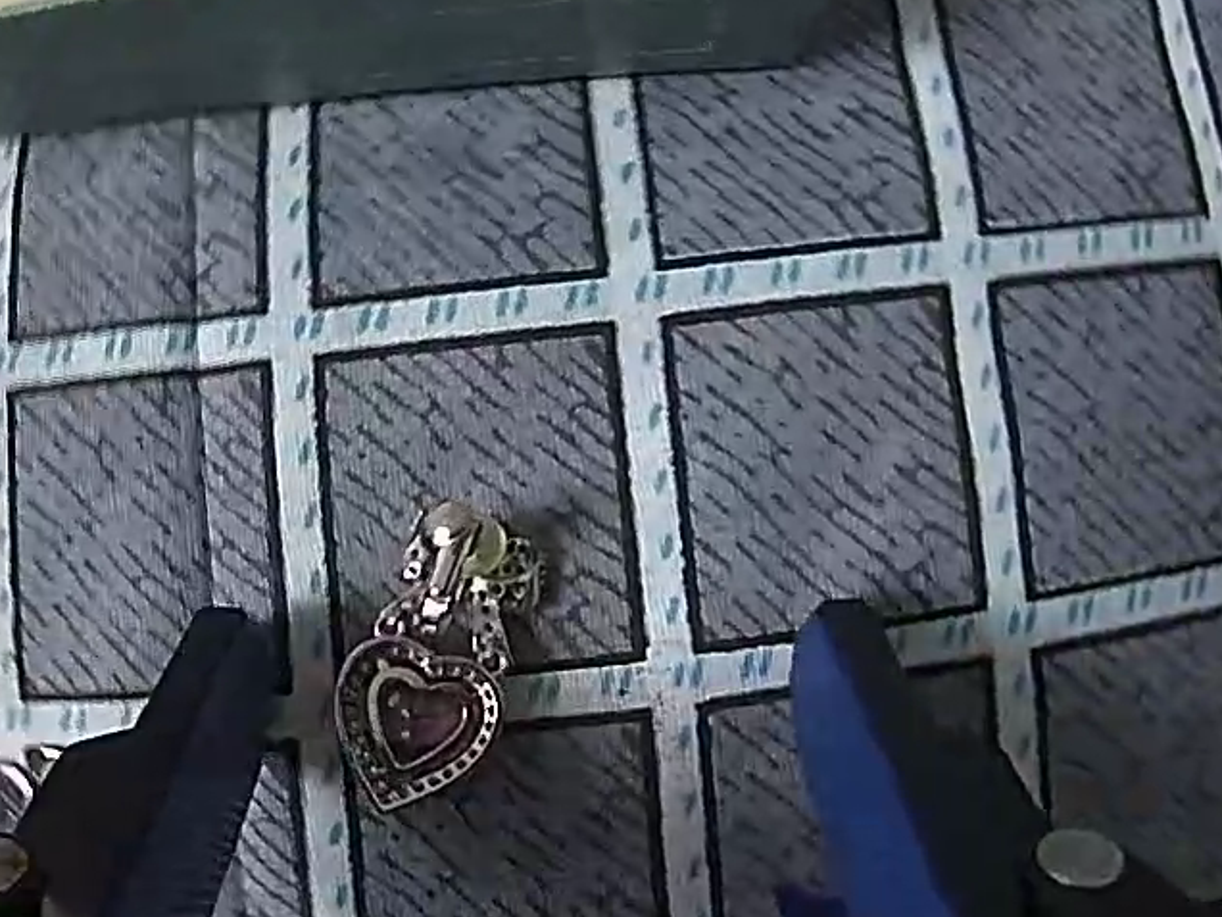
Turn this picture through a half turn: is the silver charm then on the left or right of it? -> right
If arms enter from the left and right edges of the photo and the nearer arm always does the grasp, should the left arm take the silver charm? -> yes
